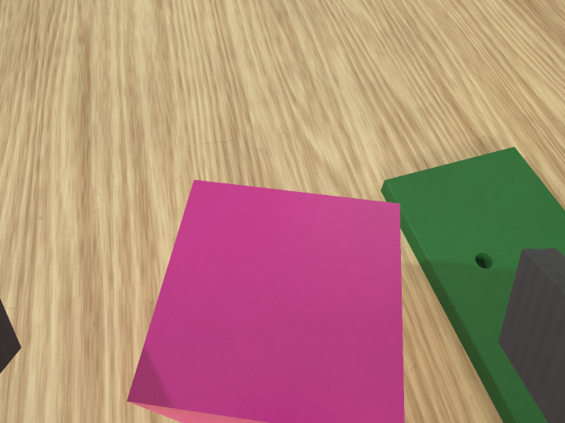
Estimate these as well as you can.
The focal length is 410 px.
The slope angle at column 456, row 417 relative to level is 0 degrees.
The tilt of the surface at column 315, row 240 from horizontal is 0 degrees.
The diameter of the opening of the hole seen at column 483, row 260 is 0.6 centimetres.
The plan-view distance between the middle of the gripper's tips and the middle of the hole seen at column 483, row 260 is 8.9 centimetres.
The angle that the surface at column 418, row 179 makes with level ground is 0 degrees.
